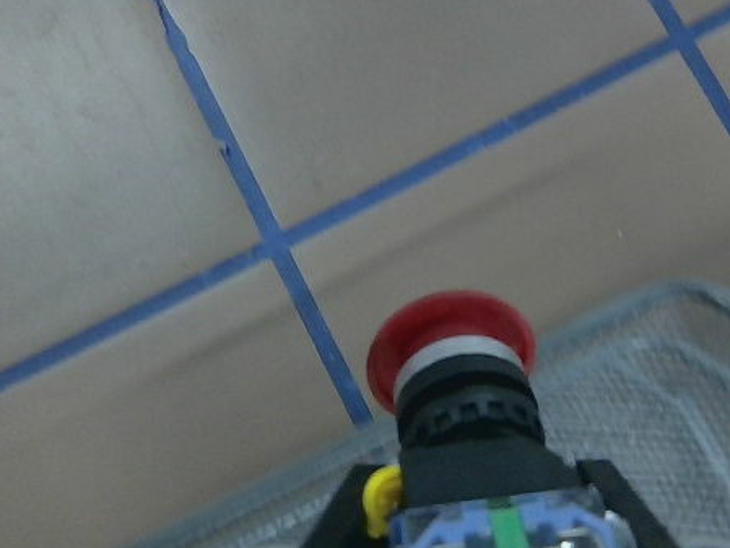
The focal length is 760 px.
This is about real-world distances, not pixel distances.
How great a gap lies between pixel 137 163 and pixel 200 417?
13.3 cm

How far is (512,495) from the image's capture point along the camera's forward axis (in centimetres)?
12.6

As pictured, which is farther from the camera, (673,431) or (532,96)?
(532,96)

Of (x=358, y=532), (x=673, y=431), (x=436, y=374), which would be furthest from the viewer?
(x=673, y=431)

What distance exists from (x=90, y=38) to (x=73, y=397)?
0.611 ft

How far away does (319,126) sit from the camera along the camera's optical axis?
391 millimetres

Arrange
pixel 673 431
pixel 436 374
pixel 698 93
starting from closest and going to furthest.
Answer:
pixel 436 374
pixel 673 431
pixel 698 93

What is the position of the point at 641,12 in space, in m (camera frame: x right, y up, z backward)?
(0.146, 0.138, -0.383)

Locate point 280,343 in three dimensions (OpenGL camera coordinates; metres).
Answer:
(-0.041, -0.034, -0.381)

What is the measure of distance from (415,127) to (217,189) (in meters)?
0.106

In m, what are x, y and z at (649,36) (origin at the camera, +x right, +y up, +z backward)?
(0.149, 0.125, -0.381)

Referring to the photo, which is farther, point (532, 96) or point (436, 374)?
point (532, 96)

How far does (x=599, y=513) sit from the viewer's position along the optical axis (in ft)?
0.384

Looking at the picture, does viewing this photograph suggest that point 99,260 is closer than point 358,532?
No

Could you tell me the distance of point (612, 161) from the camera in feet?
1.234

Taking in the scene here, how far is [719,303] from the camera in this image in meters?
0.364

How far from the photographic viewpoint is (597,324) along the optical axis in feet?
1.207

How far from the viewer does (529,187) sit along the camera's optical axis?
378 mm

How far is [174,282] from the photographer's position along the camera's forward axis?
38.9 cm

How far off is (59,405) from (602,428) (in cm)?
26.3

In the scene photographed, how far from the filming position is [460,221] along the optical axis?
37.9 centimetres

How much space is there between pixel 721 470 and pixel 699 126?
0.171 metres

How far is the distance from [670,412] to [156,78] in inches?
12.14
